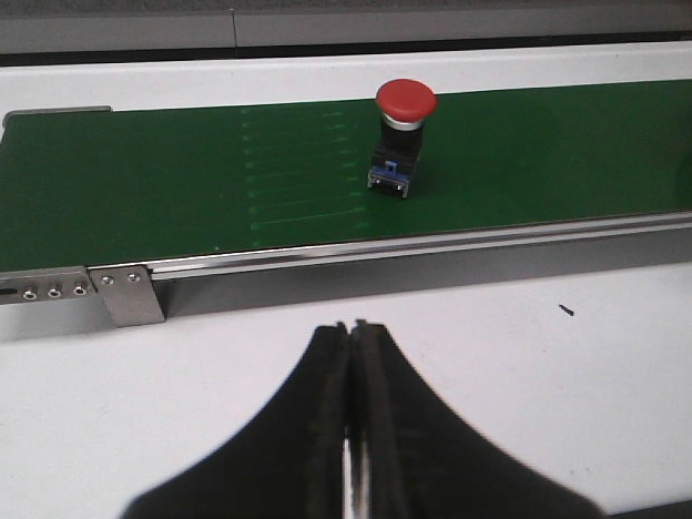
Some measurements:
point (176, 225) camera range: 0.36 m
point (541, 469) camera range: 0.35 m
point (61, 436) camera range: 0.34 m
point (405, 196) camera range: 0.38 m
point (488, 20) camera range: 0.60 m
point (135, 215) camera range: 0.36 m
